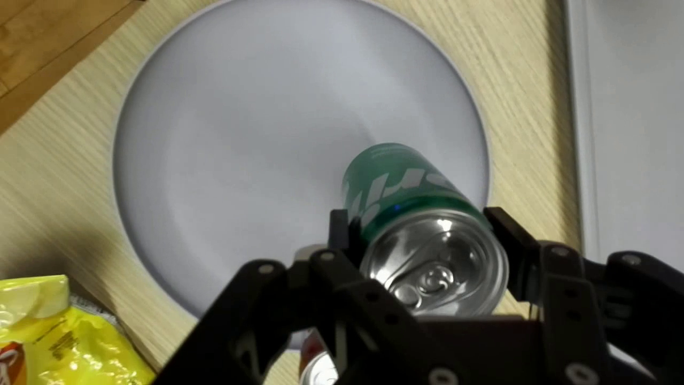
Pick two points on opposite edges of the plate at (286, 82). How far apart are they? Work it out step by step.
True size ≈ 25.5 cm
Edge pixels: (115, 196), (452, 65)
Size in pixels = √((452 − 115)² + (196 − 65)²) = 362 px
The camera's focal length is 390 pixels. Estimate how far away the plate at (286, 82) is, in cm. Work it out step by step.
Distance from the camera = focal length × true size / size in pixels = 390 × 25.5 / 362 = 27.5 cm
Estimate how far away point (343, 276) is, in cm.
11.3
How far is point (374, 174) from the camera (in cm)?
17.4
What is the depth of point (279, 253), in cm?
30.2
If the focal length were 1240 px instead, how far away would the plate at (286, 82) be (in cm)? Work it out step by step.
Distance from the camera = focal length × true size / size in pixels = 1240 × 25.5 / 362 = 87.3 cm
